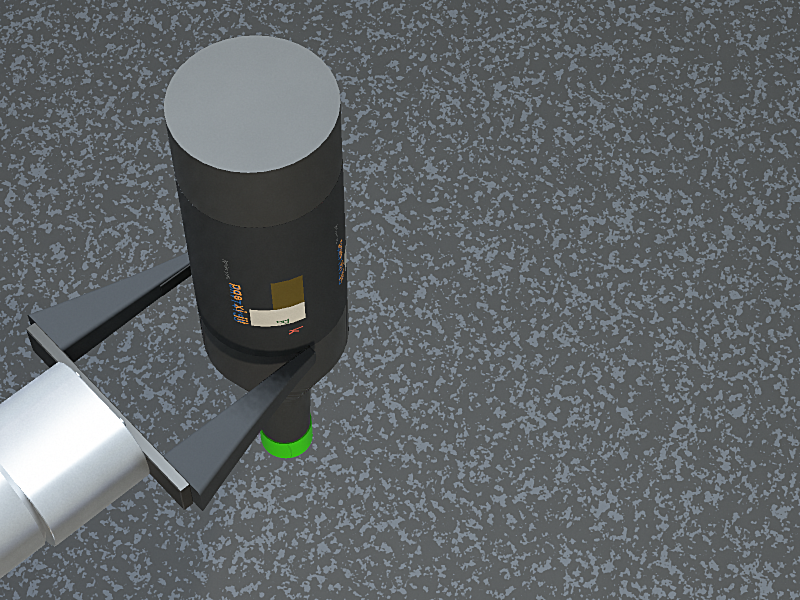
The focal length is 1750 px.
The distance from the camera to the bottle near (263, 214) is 76 centimeters.
The surface at (129, 82) appears at a camera distance of 202 centimeters.
In camera coordinates, the surface at (303, 460) has a depth of 185 centimeters.
